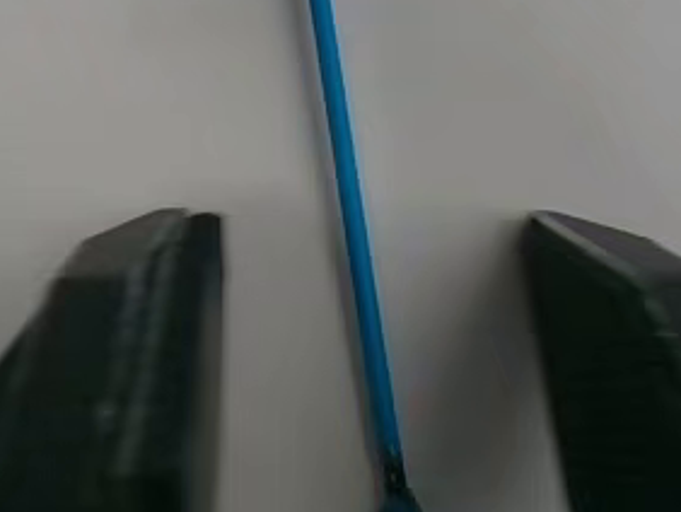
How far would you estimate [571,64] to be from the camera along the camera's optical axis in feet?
0.337

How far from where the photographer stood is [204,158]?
0.329 ft

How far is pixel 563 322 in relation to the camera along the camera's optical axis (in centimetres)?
8.4

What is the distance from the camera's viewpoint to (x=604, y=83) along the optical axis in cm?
10.3

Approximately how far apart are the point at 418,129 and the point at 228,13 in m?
0.024

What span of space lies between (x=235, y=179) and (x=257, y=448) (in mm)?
28

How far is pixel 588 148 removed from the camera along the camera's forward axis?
10.2 centimetres

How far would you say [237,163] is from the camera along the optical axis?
0.101 m

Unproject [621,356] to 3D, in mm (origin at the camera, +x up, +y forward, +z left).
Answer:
(-8, 74, -22)

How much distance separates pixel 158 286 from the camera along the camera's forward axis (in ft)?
0.237

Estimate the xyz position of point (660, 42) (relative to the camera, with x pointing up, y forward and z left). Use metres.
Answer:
(0.024, 0.104, -0.035)

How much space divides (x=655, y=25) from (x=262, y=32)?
0.043 m

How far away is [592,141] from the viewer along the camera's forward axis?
102 millimetres

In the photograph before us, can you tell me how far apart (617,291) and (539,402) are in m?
0.028

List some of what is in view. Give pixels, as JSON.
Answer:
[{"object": "net", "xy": [358, 266]}]
